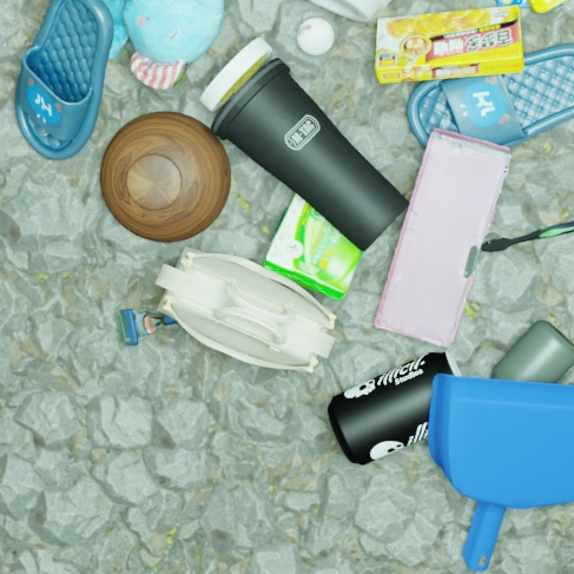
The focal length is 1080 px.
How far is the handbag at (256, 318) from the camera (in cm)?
110.6
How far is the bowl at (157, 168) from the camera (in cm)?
117.9
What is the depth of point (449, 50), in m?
1.125
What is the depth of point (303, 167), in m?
1.087
